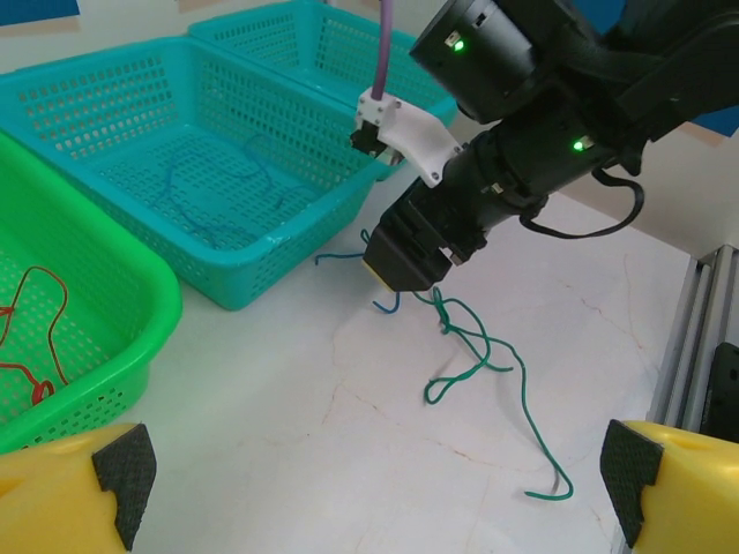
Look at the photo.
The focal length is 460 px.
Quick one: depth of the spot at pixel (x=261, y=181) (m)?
0.542
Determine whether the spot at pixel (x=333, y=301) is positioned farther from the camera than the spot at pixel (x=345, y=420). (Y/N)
Y
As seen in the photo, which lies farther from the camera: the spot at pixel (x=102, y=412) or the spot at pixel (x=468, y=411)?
spot at pixel (x=468, y=411)
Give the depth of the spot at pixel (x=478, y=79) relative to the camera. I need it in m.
0.232
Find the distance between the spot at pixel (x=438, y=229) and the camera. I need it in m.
0.304
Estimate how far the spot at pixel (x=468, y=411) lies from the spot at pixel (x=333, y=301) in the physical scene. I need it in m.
0.158
